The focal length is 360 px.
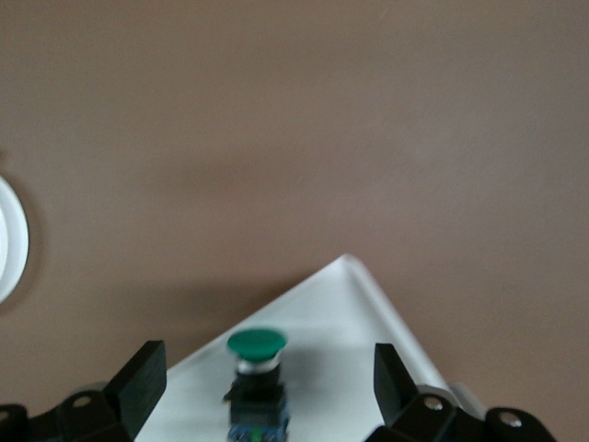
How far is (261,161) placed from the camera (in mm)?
325

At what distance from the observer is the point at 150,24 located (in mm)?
334

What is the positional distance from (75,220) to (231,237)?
158 mm

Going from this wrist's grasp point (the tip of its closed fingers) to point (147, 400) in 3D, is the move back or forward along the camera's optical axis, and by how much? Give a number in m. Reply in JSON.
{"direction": "back", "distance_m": 0.032}

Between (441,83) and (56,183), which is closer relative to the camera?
(441,83)

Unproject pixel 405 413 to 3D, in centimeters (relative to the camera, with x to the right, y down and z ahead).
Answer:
(3.1, 5.5, 10.1)

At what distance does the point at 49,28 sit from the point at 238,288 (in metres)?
0.31

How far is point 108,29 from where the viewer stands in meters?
0.34

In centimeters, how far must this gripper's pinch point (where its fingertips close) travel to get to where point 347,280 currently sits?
16.3

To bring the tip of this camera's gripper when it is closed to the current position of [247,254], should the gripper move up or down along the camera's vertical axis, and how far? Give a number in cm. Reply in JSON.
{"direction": "up", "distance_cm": 3.0}

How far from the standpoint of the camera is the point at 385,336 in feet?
1.02

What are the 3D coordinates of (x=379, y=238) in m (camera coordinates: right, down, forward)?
(0.073, 0.014, 0.315)

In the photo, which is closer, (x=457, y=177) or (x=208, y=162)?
(x=457, y=177)

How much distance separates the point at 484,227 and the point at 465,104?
0.11 meters

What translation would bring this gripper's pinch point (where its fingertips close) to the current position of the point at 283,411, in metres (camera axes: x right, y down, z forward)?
(0.002, 0.072, 0.083)

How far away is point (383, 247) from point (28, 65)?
0.39m

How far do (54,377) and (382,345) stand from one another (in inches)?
14.12

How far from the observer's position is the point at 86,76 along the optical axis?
341mm

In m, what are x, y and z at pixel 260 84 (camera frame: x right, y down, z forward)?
(-0.033, -0.126, 0.324)

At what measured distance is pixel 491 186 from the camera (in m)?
0.30

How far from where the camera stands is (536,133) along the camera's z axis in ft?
0.99

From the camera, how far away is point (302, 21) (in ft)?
1.05

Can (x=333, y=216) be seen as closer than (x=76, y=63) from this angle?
Yes

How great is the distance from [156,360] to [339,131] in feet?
0.79

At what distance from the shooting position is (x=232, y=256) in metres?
0.33
